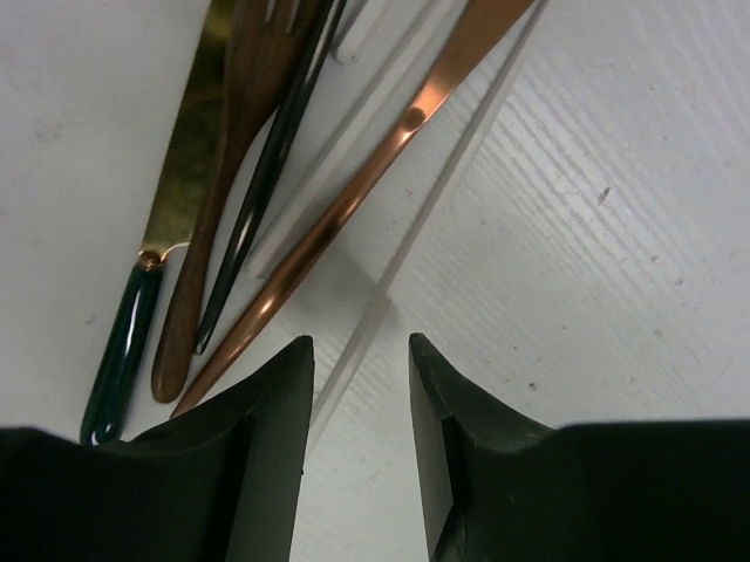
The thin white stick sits 2.3 cm from the gripper's fingertips.
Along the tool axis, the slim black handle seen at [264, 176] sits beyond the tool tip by 3.9 cm.
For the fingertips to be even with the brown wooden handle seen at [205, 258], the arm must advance 2.6 cm.
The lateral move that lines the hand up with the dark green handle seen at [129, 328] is 8.2 cm left.
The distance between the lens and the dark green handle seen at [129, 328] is 16.2 cm.
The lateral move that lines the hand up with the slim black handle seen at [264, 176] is 3.0 cm left.
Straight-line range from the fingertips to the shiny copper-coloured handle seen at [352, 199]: 4.7 cm.
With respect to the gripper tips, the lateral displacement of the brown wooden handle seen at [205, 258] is 5.3 cm left.
